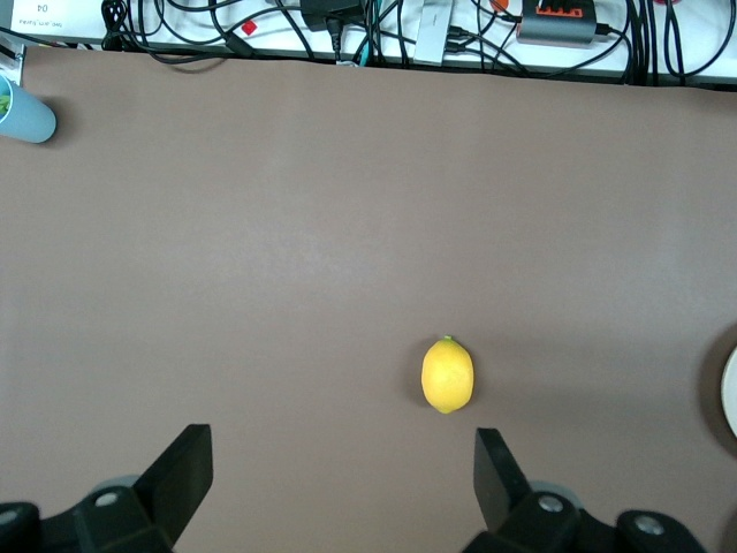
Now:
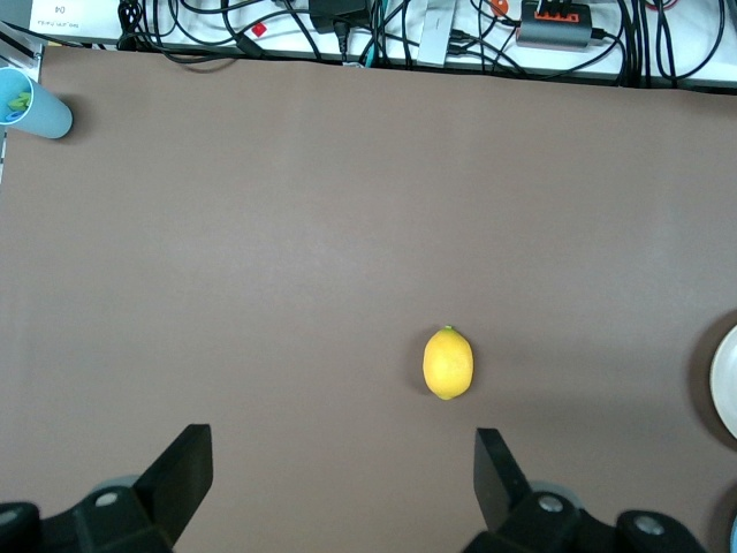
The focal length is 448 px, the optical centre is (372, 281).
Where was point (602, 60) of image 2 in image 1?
[607, 57]
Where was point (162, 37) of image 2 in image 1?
[148, 36]
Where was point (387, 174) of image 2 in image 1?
[383, 178]
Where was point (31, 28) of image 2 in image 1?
[13, 28]
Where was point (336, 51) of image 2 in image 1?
[329, 49]
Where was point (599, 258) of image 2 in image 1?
[604, 264]
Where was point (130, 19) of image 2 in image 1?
[115, 17]
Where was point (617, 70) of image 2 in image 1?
[623, 67]
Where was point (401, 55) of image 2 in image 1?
[397, 53]
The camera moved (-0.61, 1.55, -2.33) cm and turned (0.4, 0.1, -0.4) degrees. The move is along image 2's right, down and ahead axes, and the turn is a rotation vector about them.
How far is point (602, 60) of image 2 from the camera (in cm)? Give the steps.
In image 1: (607, 57)
Lens distortion: small
Corrected for the turn = (607, 57) rotated by (-0.4, -0.1, 0.4) degrees = (607, 63)
Shift in x = 607 - 602 = 5 px, too small to triangulate
Depth ≈ 61.1 cm
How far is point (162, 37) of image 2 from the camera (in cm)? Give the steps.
In image 1: (148, 36)
Lens distortion: small
Corrected for the turn = (148, 36) rotated by (-0.4, -0.1, 0.4) degrees = (150, 38)
Shift in x = 150 - 162 = -12 px
Pixels from centre = 150 - 372 = -222 px
Depth = (focal length * move right - pixels from centre * move ahead) / shift = (448 * (-0.61) - (-222) * (-2.33)) / (-12) = (-273.28 - 517.26) / (-12) = -790.54 / (-12) = 65.9 cm
